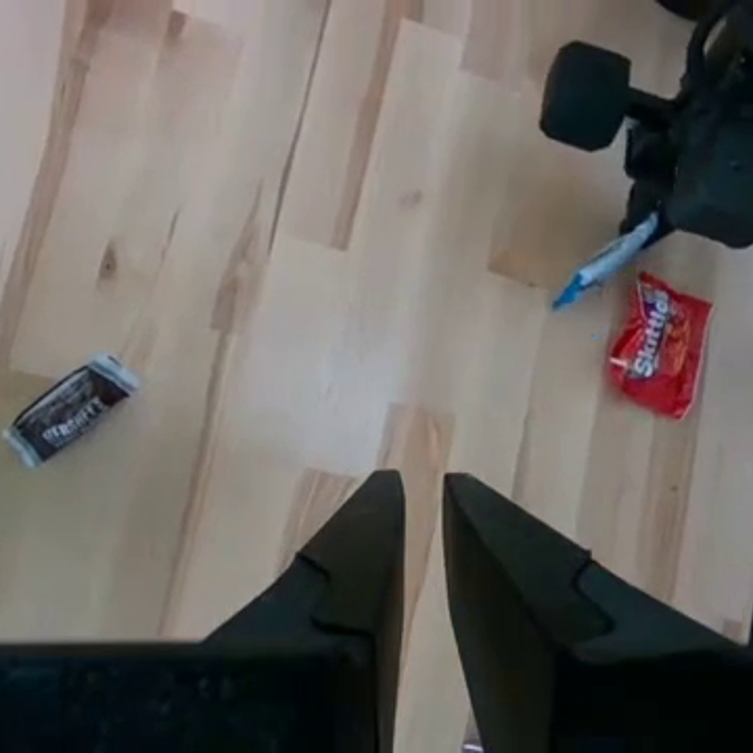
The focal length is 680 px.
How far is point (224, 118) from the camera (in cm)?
38.9
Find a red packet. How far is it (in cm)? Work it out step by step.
Pixel: (662, 341)
Opposite edges: (642, 404), (682, 294)
Size in the image = √((682 − 642)² + (404 − 294)²) = 117 px
True size ≈ 7.7 cm
Distance from the camera = focal length × true size ÷ size in the image = 680 × 7.7 ÷ 117 = 44.8 cm
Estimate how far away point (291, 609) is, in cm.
6.3
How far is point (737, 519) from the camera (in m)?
0.45
